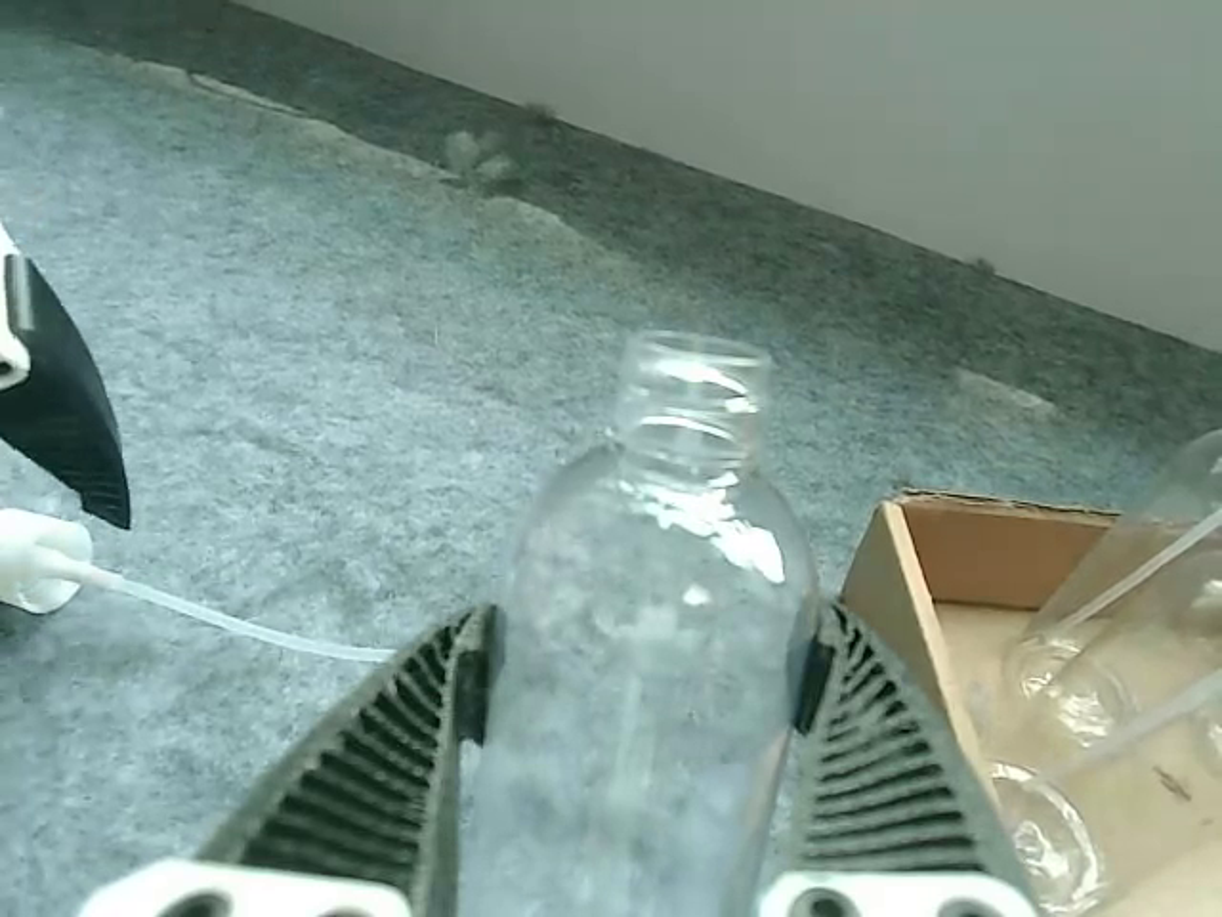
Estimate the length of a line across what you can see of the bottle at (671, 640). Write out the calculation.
Real size: about 4.2 cm
Edge pixels: (504, 612), (800, 663)
Size in the image = sqrt((800 - 504)^2 + (663 - 612)^2) = 300 px
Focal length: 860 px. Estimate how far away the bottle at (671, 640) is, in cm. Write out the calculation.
Depth = focal length * real size / size in the image = 860 * 4.2 / 300 = 12.0 cm
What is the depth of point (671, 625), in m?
0.114
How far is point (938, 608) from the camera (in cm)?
26.3
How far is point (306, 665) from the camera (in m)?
0.219
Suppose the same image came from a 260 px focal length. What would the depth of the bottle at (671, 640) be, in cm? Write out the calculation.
Depth = focal length * real size / size in the image = 260 * 4.2 / 300 = 3.6 cm
